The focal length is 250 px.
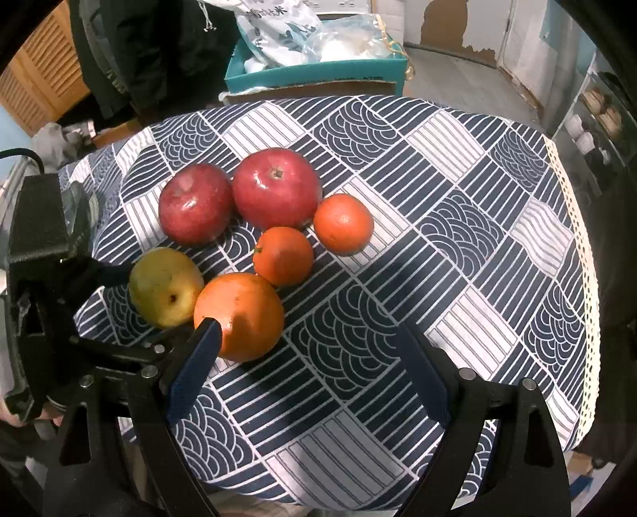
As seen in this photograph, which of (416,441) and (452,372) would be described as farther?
(416,441)

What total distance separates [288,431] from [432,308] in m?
0.144

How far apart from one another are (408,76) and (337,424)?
540mm

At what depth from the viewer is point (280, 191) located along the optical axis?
0.552ft

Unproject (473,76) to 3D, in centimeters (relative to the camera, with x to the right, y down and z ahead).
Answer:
(90.9, -99.6, 83.7)

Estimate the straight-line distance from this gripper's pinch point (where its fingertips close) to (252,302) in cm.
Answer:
4.0

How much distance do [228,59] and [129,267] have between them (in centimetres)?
56.2

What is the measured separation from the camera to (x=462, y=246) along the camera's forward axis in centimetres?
18.7

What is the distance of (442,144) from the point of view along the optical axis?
0.711 ft

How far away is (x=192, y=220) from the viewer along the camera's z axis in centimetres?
17.0

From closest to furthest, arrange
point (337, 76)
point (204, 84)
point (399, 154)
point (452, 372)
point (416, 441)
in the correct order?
point (452, 372) < point (416, 441) < point (399, 154) < point (337, 76) < point (204, 84)

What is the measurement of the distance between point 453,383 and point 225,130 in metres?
0.307

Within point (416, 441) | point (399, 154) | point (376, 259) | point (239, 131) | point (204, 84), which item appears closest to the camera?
point (416, 441)

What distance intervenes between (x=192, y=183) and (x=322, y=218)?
0.105 metres

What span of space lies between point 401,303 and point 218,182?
17.2cm

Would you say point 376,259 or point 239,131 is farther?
point 239,131

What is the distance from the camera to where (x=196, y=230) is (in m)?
0.176

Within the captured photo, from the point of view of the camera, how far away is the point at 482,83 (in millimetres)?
812

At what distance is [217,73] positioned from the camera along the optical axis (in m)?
0.485

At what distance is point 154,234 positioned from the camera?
22.4 cm

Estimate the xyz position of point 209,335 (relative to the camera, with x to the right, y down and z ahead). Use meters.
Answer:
(-0.043, 0.034, 0.097)

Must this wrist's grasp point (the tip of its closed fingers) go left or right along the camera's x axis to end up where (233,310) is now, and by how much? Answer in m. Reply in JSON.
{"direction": "left", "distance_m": 0.046}

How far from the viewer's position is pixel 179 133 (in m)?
0.265

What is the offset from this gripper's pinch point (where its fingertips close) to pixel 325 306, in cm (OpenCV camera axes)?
(1.3, 0.2, 6.0)

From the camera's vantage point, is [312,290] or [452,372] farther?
[312,290]

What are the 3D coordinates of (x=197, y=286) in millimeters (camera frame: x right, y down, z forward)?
(-78, 20, 160)

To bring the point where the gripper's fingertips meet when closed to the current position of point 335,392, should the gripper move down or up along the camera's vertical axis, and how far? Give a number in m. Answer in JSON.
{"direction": "down", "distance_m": 0.061}
